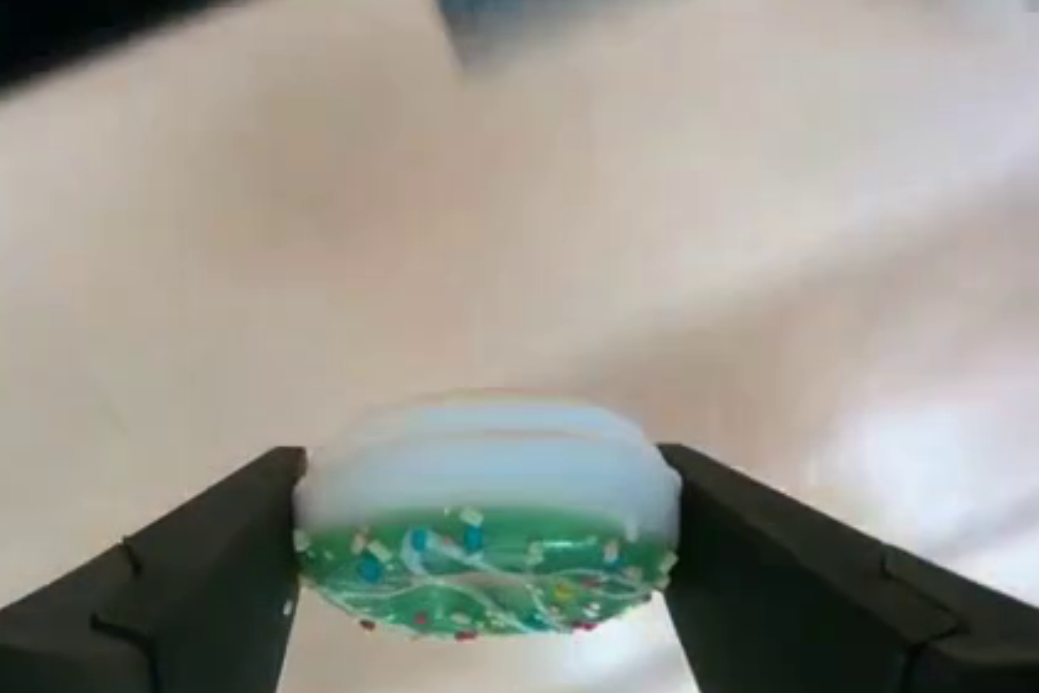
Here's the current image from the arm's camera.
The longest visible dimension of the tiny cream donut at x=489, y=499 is 42 millimetres.
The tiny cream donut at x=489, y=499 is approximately 28 millimetres in width.
